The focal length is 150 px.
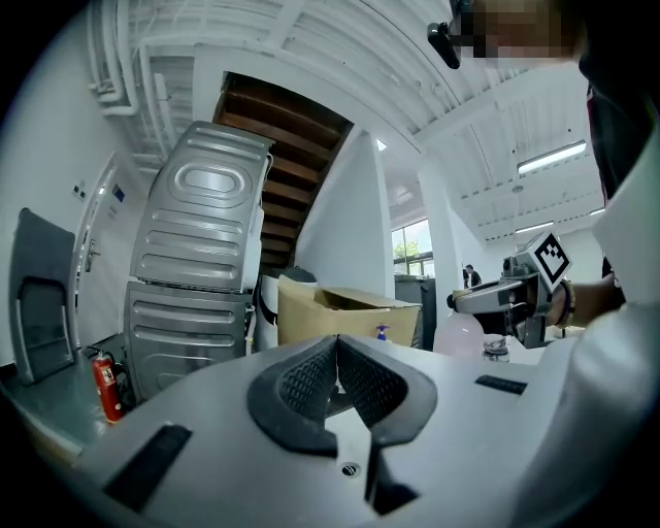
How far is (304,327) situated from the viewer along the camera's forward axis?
53.4 centimetres

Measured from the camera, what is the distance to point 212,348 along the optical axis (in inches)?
18.63

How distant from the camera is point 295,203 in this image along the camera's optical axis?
1824 millimetres

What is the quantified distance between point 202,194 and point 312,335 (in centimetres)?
72.3

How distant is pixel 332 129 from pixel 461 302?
1787mm

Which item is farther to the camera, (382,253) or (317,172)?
(317,172)

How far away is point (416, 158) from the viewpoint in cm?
149.2

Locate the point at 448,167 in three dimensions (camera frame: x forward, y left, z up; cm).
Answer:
(183.3, -177.6, 143.8)

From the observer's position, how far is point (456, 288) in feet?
4.148

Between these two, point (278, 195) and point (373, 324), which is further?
point (278, 195)

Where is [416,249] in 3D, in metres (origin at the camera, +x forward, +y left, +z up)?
(4.986, -2.916, 0.433)

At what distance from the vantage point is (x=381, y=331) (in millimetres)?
537

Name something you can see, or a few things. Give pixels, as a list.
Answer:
- bottle [458,336]

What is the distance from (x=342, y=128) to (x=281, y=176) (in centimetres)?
84.0

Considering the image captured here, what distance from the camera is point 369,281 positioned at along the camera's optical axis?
1.089 meters

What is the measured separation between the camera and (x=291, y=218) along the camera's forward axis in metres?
1.908

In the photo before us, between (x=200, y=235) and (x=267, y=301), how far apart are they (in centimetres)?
87.4

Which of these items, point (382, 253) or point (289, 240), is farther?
point (289, 240)
